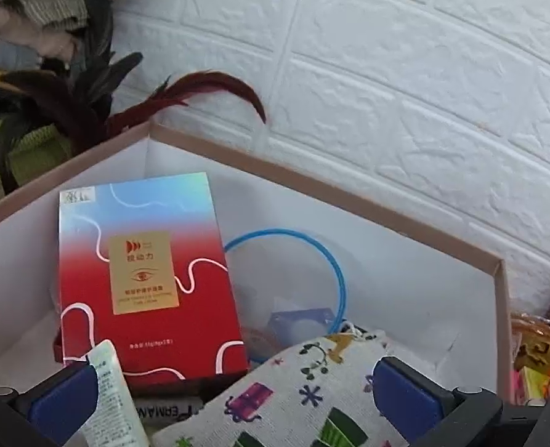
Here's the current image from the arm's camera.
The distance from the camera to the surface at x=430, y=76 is 35 cm.
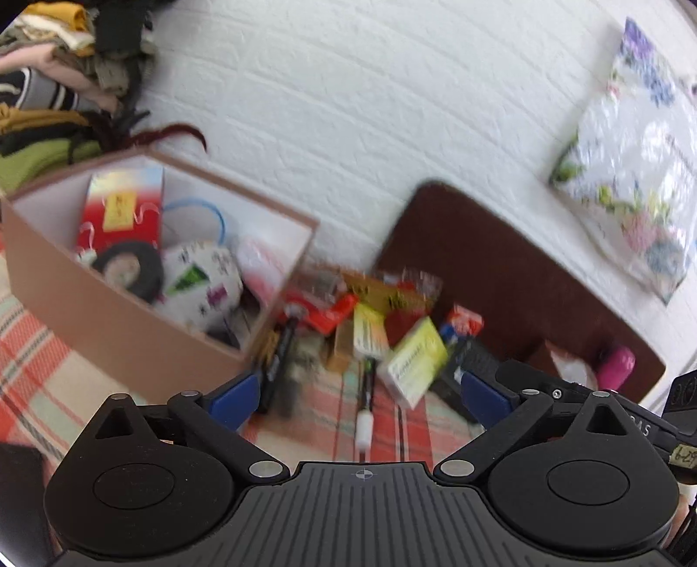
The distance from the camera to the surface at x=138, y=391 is 23 cm.
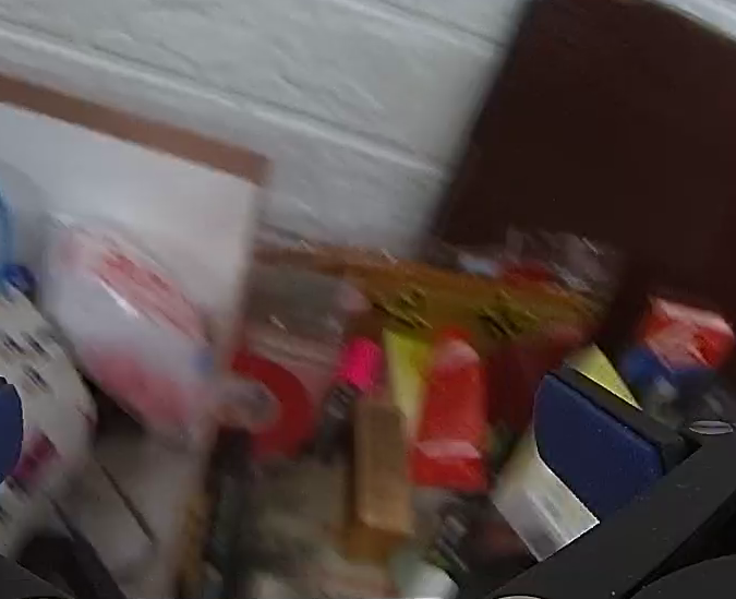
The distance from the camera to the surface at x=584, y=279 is 47 cm.
